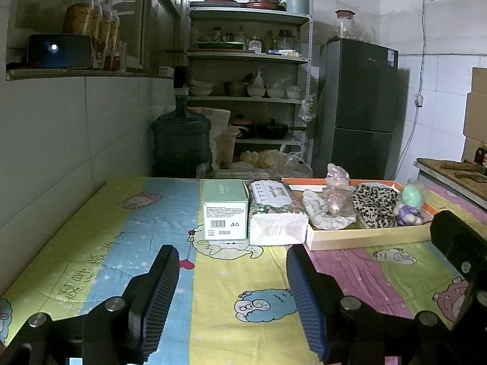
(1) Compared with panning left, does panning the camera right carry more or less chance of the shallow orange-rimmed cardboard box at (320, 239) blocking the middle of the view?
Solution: more
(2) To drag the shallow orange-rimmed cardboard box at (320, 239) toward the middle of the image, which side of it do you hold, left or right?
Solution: left
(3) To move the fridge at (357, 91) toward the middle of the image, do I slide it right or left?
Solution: left
